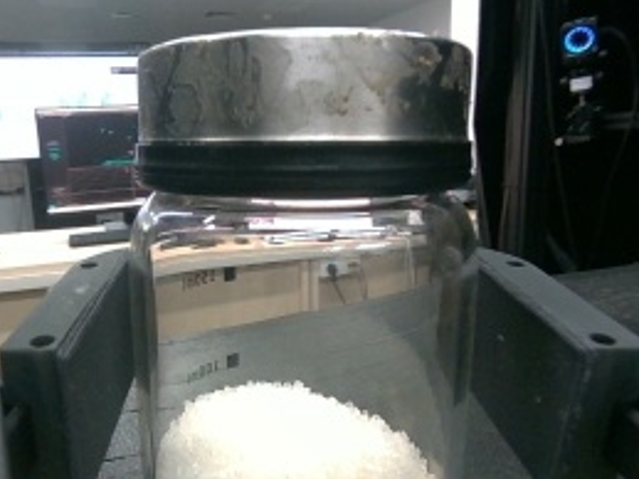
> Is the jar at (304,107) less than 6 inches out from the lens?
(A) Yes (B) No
(A)
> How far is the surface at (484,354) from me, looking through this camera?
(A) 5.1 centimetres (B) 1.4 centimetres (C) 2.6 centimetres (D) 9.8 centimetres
(D)
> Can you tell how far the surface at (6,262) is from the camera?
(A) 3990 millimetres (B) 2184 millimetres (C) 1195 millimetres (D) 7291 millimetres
(C)
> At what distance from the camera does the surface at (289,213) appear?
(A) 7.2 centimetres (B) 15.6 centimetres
(A)
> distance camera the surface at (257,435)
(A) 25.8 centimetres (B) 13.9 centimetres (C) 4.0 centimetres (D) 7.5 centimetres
(D)
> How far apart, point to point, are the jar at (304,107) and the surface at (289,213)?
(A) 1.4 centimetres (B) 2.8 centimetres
(A)
